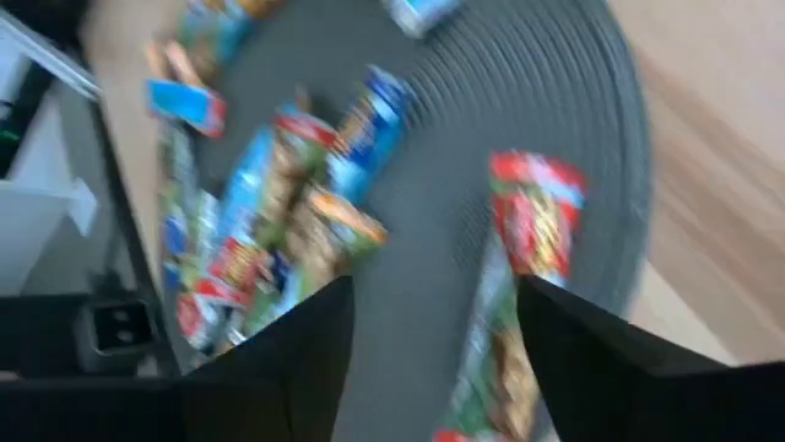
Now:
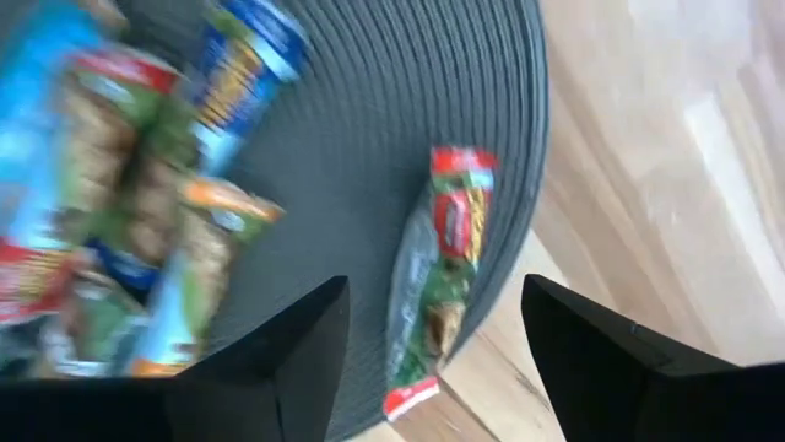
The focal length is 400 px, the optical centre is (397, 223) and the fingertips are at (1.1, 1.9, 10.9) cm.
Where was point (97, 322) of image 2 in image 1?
[258, 307]
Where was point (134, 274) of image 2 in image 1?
[283, 272]
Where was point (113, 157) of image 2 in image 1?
[288, 183]
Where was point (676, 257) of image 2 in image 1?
out of view
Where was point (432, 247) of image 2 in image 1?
[502, 263]
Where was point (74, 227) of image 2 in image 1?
[261, 231]
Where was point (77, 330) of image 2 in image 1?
[248, 313]
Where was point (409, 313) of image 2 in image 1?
[477, 339]
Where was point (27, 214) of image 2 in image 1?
[242, 219]
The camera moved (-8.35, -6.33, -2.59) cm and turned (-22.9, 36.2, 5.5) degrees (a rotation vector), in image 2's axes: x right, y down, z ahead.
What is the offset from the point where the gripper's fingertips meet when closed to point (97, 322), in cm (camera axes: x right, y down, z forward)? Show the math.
In image 1: (258, 307)
Lens distortion: small
Corrected for the turn = (258, 307) rotated by (22.9, -36.2, -5.5) degrees = (-167, 179)
Shift in x = -167 - 97 = -264 px
Pixels from centre = -167 - 397 = -564 px
Depth = (focal length × move right - pixels from centre × move ahead) / shift = (400 × (-8.35) - (-564) × (-2.59)) / (-264) = (-3340 - 1460.76) / (-264) = -4800.76 / (-264) = 18.2 cm
Right of the camera ≈ -13.9 cm
Down from the camera ≈ 4.6 cm
From the fingertips = (right, down, depth) - fingertips = (-13.9, 4.6, 18.2) - (1.1, 1.9, 10.9) = (-15.0, 2.7, 7.3) cm
If I closed now, would that point be between the fingertips? no
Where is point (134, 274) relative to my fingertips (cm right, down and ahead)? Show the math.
In image 1: (283, 272)
Lens distortion: small
Corrected for the turn = (283, 272) rotated by (22.9, -36.2, -5.5) degrees = (-133, 119)
Shift in x = -133 - 134 = -267 px
Pixels from centre = -133 - 397 = -530 px
Depth = (focal length × move right - pixels from centre × move ahead) / shift = (400 × (-8.35) - (-530) × (-2.59)) / (-267) = (-3340 - 1372.7) / (-267) = -4712.7 / (-267) = 17.7 cm
Right of the camera = (x - centre x) × depth / focal length = (134 - 397) × 17.7 / 400 = -11.6 cm
Down from the camera = (y - centre y) × depth / focal length = (274 - 223) × 17.7 / 400 = 2.3 cm
From the fingertips = (right, down, depth) - fingertips = (-11.6, 2.3, 17.7) - (1.1, 1.9, 10.9) = (-12.7, 0.4, 6.8) cm
If I closed now, would that point be between the fingertips? no
